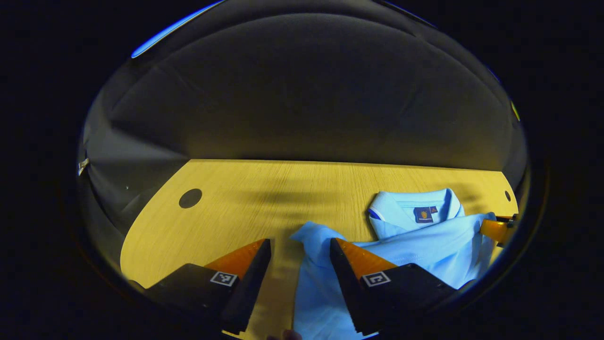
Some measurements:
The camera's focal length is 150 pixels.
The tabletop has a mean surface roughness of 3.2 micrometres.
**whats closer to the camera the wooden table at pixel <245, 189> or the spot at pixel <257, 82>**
spot at pixel <257, 82>

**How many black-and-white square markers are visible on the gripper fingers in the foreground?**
Two markers.

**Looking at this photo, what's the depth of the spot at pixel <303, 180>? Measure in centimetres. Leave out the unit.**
23.6

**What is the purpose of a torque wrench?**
A torque wrench is used to tighten a fastener to a specified torque.

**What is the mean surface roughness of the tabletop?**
The mean surface roughness of the tabletop is 3.2 micrometres.

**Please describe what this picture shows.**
A fisheye view shows black and orange gripper fingers near a light blue garment lying on a wood-toned table, with a dark fabric-like surface behind it.

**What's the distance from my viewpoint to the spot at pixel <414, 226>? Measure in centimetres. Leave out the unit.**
14.1

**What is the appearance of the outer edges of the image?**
Dark, with heavy fisheye vignetting.

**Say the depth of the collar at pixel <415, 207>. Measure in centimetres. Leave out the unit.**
16.4

